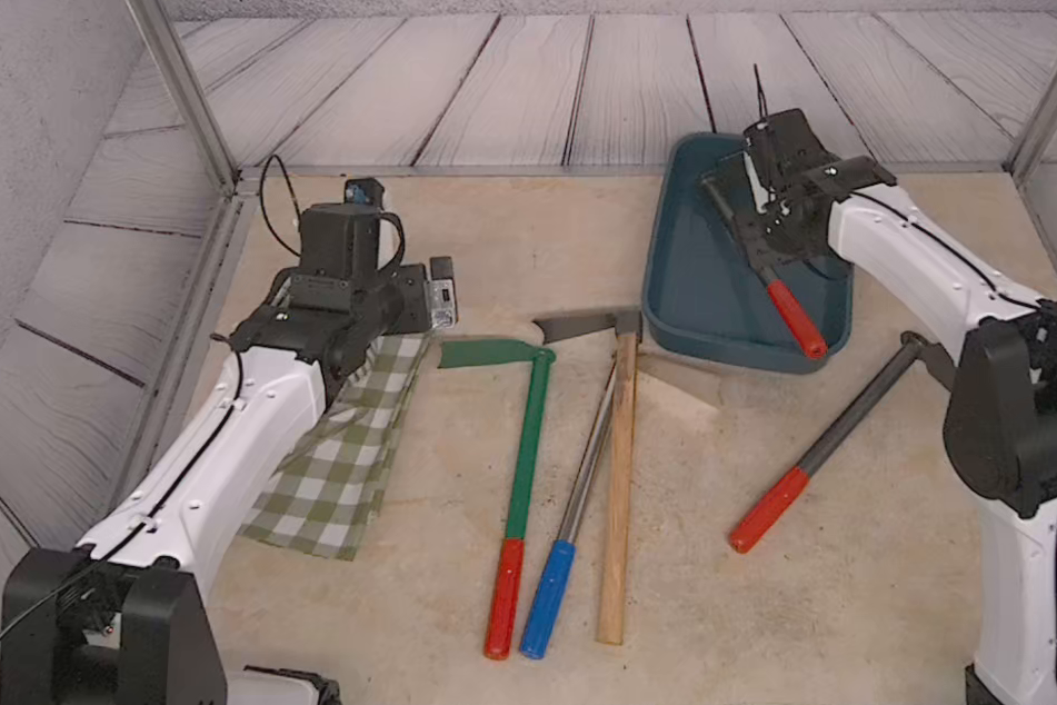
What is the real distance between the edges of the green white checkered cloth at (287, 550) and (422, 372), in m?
0.24
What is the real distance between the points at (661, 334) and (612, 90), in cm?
36.4
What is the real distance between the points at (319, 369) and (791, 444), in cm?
57.7
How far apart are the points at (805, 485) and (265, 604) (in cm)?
57.6
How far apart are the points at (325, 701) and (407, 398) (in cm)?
35.4
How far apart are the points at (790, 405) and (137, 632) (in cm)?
74.1
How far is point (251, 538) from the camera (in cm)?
86.4
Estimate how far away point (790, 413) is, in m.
0.98
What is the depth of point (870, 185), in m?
0.71
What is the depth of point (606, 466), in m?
0.92
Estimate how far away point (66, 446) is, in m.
0.89
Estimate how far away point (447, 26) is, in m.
1.09
